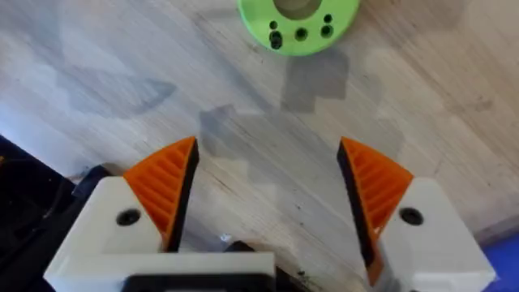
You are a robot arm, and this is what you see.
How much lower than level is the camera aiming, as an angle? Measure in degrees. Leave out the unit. 64
